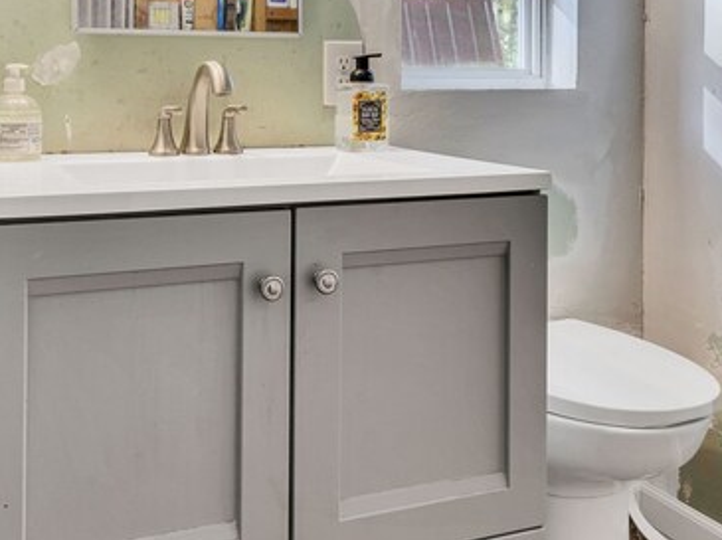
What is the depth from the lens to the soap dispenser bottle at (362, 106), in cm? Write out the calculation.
Edge pixels: (362, 52), (362, 147)
True size across the line of sight ≈ 18.8 cm
Apparent size = 147 − 52 = 95 px
Focal length ≈ 850 px
Depth = focal length × true size ÷ apparent size = 850 × 18.8 ÷ 95 = 168.2 cm
